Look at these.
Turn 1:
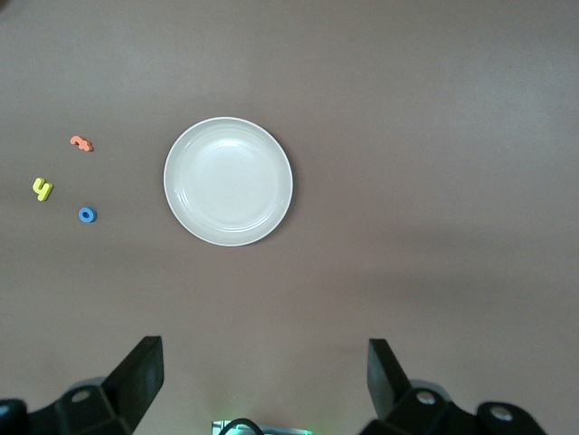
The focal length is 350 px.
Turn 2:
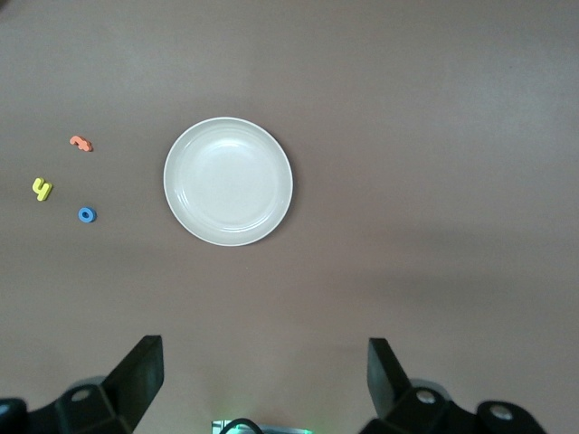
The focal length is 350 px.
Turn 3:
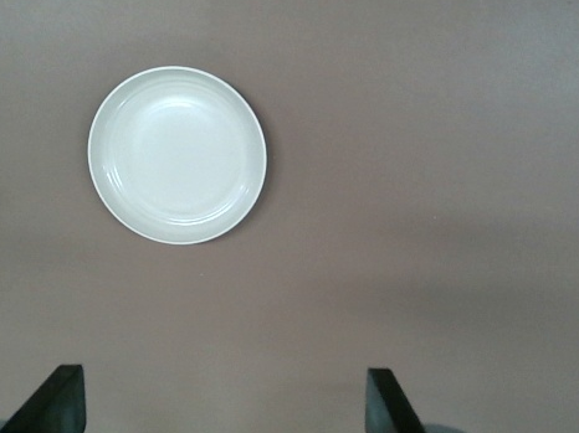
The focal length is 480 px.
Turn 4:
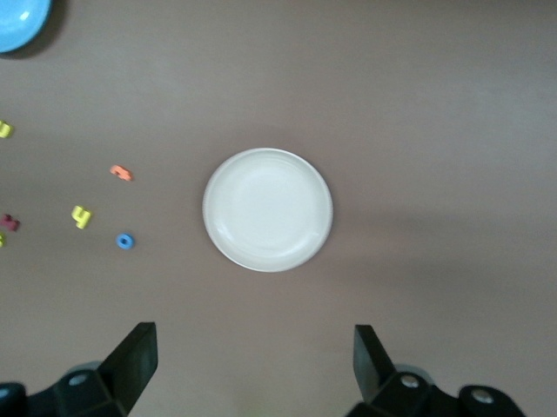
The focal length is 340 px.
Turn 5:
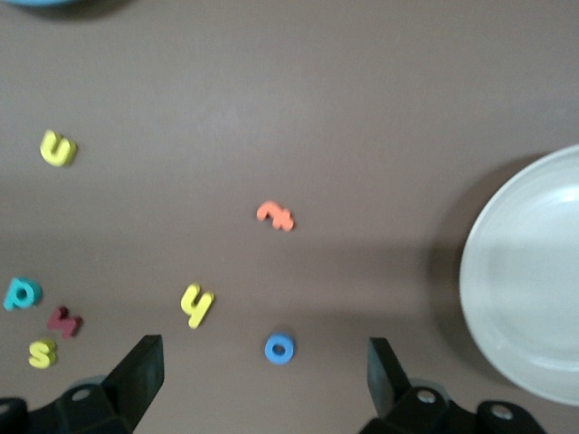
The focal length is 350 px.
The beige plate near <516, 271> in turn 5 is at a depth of 275 mm.
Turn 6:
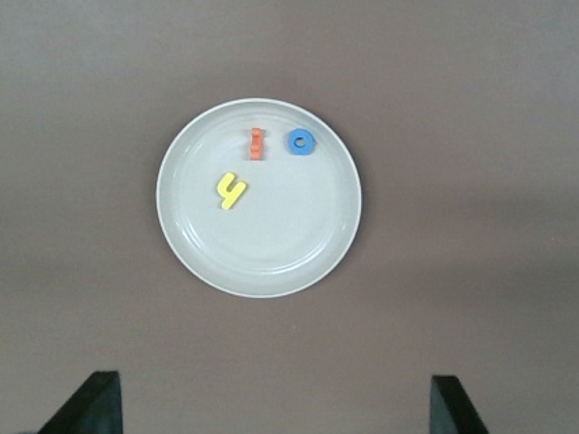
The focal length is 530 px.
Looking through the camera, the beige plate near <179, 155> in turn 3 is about 541 mm away.
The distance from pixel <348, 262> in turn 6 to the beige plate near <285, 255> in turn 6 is 66 mm.
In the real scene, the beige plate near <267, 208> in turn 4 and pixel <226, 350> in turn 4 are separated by 279 mm, point to point.
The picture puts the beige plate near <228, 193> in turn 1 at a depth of 559 mm.
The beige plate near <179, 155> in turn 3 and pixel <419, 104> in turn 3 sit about 274 mm from each other.
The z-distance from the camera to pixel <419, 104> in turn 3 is 537 mm.
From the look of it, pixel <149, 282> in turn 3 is 588 mm from the camera.
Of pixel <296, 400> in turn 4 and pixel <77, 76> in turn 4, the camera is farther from pixel <296, 400> in turn 4.
